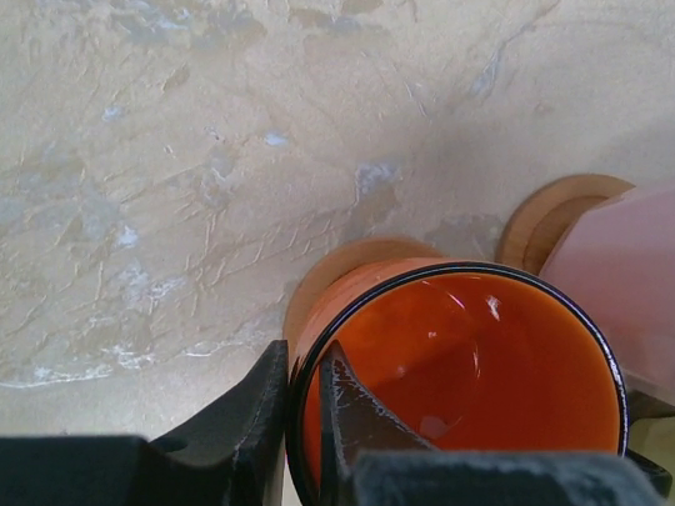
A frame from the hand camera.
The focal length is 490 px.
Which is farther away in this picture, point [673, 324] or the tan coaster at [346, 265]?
The tan coaster at [346, 265] is the farther one.
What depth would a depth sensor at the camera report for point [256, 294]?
Point [256, 294] sits about 212 mm away.
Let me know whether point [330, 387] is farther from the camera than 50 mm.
yes
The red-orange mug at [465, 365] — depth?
The red-orange mug at [465, 365] sits about 201 mm away.
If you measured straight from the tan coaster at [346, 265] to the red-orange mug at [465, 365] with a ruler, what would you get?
My estimate is 65 mm.
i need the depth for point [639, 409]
Around 212 mm.
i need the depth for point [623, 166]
It's 231 mm away.
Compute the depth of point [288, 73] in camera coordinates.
The depth is 219 mm.
